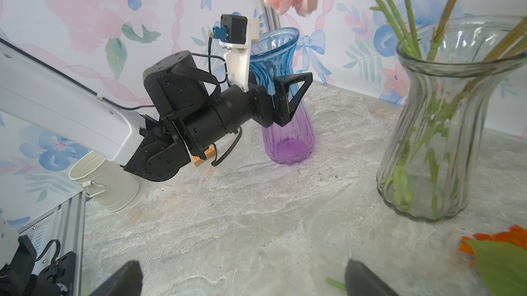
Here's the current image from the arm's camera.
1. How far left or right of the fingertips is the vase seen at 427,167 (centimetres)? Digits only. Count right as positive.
22.2
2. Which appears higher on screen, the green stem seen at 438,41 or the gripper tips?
the green stem seen at 438,41
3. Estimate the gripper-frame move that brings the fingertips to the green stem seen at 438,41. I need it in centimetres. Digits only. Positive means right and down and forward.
(18.9, -8.3, 17.5)
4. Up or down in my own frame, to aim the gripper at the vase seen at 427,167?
down
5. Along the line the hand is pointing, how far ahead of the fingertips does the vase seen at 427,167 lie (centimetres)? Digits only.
16.8
